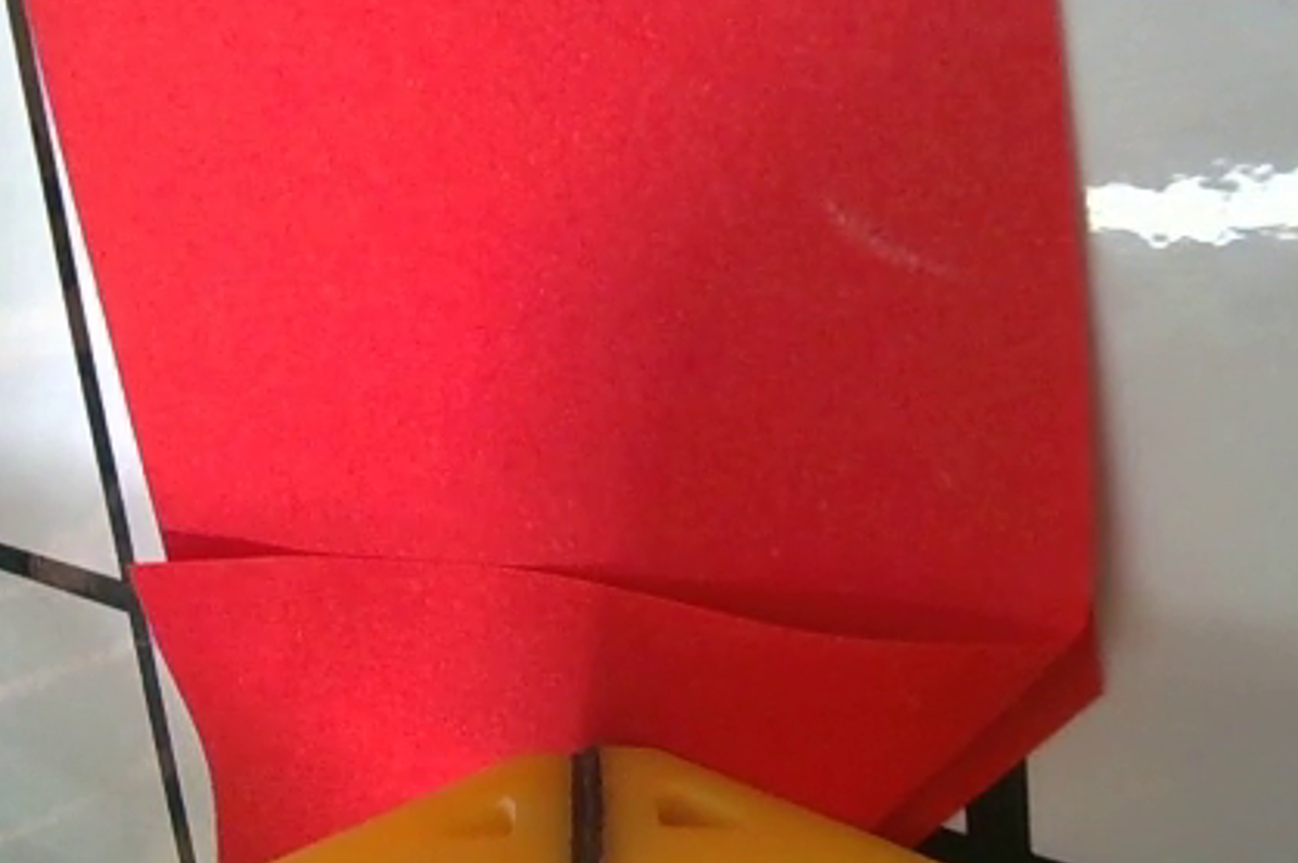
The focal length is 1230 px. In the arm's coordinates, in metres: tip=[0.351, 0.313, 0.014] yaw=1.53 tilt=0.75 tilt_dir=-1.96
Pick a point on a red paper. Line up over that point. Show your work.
Red paper: at (535, 166)
Going straight down, the gripper lands at: (611, 803)
Gap right in the picture: about -0.004 m
Gap up in the picture: about 0.049 m
Picture right, in the arm's axes = (cos(yaw), sin(yaw)) = (cos(1.53), sin(1.53)) = (0.041, 0.999)
Picture up, in the arm's axes = (-sin(yaw), cos(yaw)) = (-0.999, 0.041)
Move = gap right * picture right + gap up * picture up = -0.004 * (0.041, 0.999) + 0.049 * (-0.999, 0.041) = (-0.049, -0.002) m
Goal = tip + move = (0.351, 0.313) + (-0.049, -0.002) = (0.302, 0.311) m
Length of the move = sqrt((-0.049)^2 + (-0.002)^2) = 0.049 m
Lined up before the move (within 0.02 m)? 0.049 >= 0.02, so no
